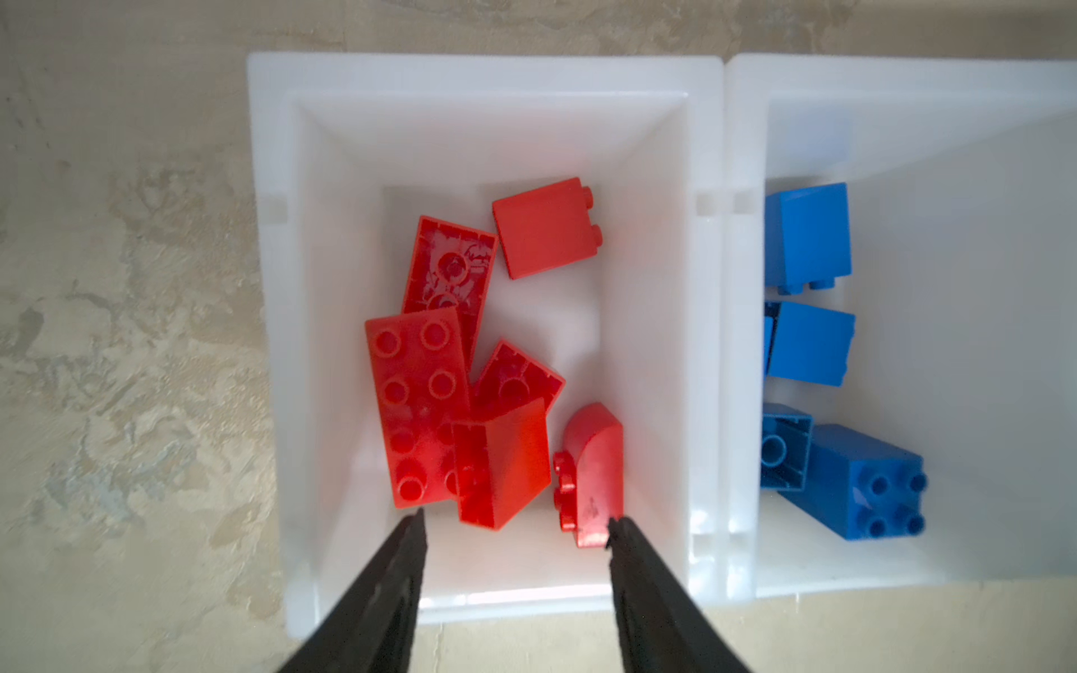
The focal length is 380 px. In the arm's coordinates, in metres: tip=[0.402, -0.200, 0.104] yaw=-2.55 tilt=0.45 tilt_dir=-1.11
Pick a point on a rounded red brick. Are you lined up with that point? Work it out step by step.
Rounded red brick: at (595, 466)
Going straight down, the gripper lands at: (511, 486)
Offset right in the image ≈ 0.034 m
Offset up in the image ≈ -0.003 m
Image right, in the arm's axes = (cos(yaw), sin(yaw)) = (cos(-2.55), sin(-2.55)) = (-0.830, -0.558)
Image up, in the arm's axes = (-sin(yaw), cos(yaw)) = (0.558, -0.830)
Move = offset right * image right + offset up * image up = 0.034 * (-0.830, -0.558) + (-0.003) * (0.558, -0.830) = (-0.030, -0.016) m
Goal = tip + move = (0.402, -0.200) + (-0.030, -0.016) = (0.372, -0.216) m
Length of the move = sqrt((-0.030)^2 + (-0.016)^2) = 0.034 m
Lined up (within 0.02 m)? 0.034 >= 0.02, so no
